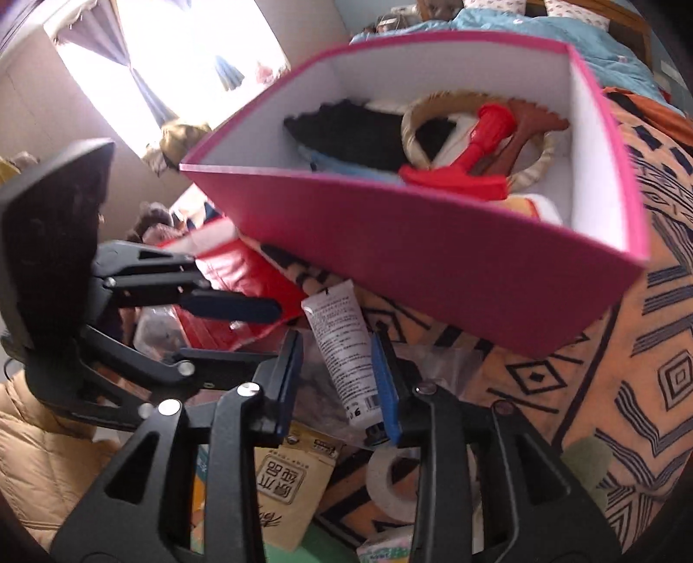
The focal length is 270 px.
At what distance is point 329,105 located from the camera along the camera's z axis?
28.4 centimetres

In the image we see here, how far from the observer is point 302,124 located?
262mm

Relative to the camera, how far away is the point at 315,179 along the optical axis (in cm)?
9.3

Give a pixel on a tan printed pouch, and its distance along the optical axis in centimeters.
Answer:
[295,481], 10.2 centimeters

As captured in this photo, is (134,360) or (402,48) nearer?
(134,360)

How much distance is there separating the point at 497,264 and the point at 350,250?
77 millimetres

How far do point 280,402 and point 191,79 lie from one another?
2537 mm

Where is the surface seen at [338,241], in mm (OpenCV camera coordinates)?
(1, -15, 135)

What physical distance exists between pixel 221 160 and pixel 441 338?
0.787 ft

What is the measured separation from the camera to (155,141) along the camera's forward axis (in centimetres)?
157.6

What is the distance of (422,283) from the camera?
12.0cm

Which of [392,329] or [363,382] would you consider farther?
[392,329]

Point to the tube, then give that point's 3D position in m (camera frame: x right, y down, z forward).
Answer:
(347, 351), at (0.006, 0.043, 0.139)

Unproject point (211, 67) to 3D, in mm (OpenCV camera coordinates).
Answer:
(-1078, -1756, 1603)

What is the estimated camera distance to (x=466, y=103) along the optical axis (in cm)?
21.3

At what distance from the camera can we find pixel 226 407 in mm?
66

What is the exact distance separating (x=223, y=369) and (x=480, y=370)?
0.13m

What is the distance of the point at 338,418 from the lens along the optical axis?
0.468 feet

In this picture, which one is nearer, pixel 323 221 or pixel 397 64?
pixel 323 221
